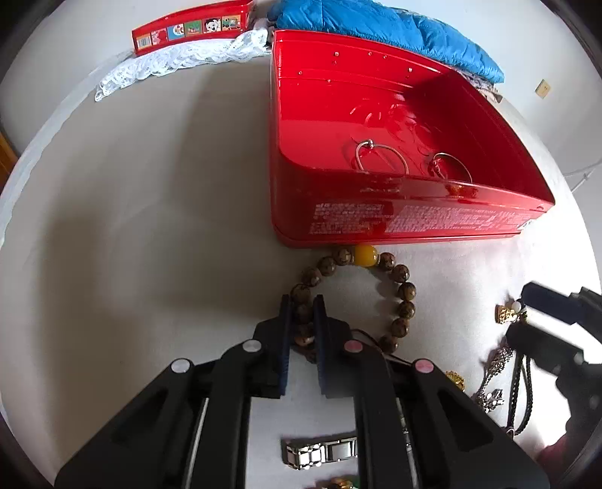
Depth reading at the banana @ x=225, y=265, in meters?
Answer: no banana in this image
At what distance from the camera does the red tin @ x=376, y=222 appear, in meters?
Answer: roughly 0.116 metres
